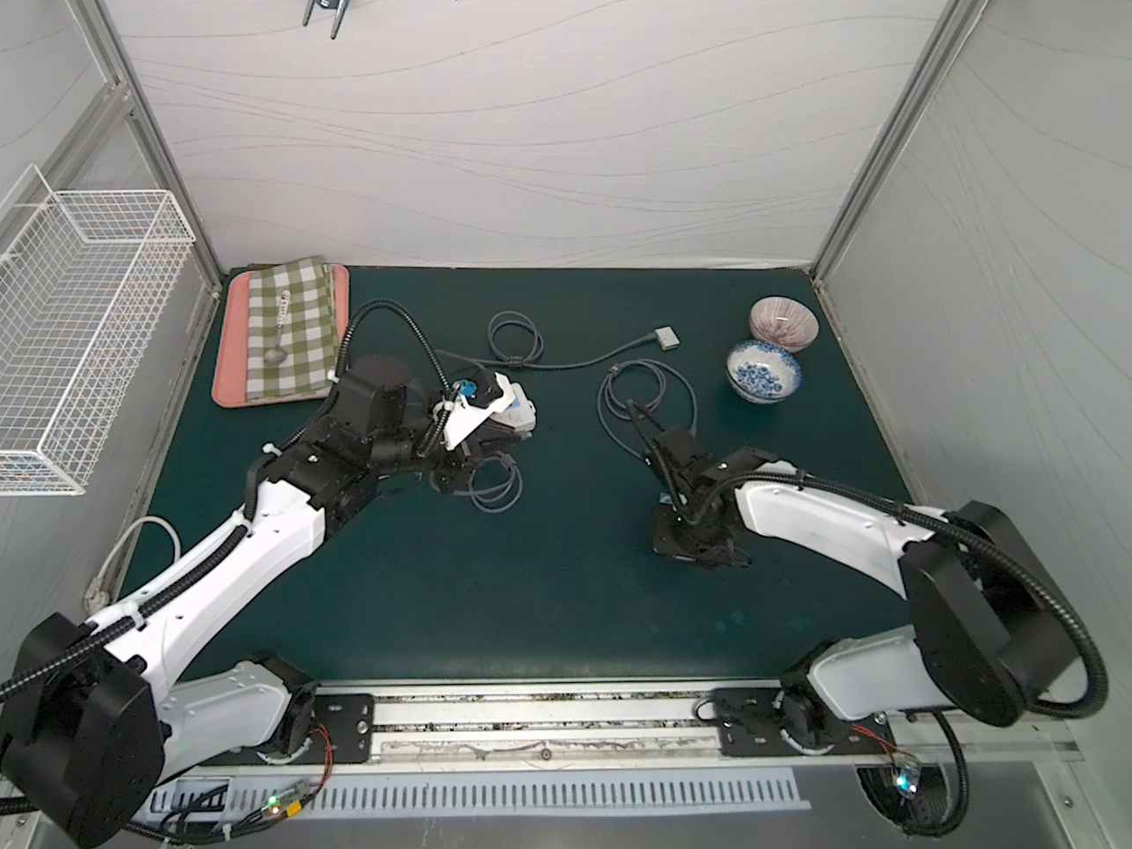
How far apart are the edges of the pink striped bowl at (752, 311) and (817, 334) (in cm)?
11.3
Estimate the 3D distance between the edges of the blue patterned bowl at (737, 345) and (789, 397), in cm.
11.6
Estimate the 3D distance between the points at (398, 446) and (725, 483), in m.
0.325
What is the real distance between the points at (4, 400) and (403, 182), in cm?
69.3
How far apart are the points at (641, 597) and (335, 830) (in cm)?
44.6
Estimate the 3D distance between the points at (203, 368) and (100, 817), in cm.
76.5
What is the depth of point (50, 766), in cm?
40.6
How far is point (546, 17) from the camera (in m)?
0.894
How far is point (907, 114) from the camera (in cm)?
99.2
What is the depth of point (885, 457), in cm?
99.6
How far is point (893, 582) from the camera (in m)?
0.494
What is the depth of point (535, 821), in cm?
70.4
